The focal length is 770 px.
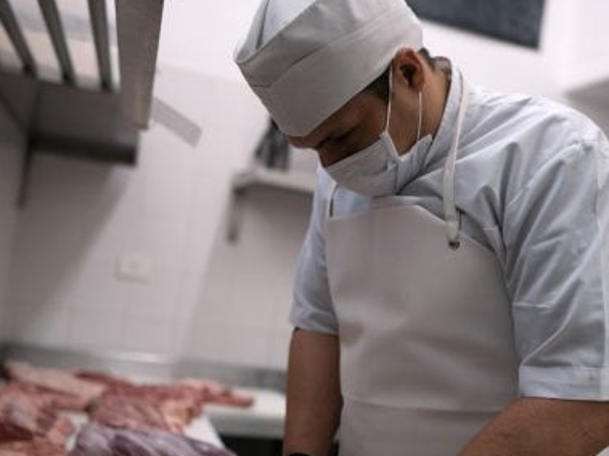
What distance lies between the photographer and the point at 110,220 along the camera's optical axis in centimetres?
348

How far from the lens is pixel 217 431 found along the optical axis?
9.02ft

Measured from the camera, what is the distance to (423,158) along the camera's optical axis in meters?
1.34

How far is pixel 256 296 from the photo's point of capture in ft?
11.8

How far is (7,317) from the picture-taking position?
3360 mm

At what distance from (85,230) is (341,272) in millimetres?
2249

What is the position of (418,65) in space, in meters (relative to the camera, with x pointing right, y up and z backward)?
(0.19, 0.28, -1.32)

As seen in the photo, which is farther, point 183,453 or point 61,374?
point 61,374

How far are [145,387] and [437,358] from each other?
1.81m

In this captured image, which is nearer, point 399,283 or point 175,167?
point 399,283

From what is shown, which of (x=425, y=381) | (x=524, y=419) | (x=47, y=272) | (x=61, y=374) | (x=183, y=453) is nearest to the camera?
(x=524, y=419)

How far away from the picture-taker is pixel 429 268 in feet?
4.29

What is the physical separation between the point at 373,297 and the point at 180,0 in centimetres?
249

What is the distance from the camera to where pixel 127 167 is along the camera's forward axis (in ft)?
11.5

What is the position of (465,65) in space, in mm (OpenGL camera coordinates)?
(803, 809, -3847)

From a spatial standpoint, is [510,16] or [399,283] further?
[510,16]

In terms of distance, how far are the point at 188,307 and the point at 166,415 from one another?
118 cm

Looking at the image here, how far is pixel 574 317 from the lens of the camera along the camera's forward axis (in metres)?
1.09

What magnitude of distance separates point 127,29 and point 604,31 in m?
2.95

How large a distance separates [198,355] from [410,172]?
7.84ft

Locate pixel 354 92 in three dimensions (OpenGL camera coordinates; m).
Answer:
(0.08, 0.21, -1.23)

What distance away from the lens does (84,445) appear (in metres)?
1.84

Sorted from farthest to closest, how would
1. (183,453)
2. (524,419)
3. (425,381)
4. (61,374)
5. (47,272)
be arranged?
1. (47,272)
2. (61,374)
3. (183,453)
4. (425,381)
5. (524,419)
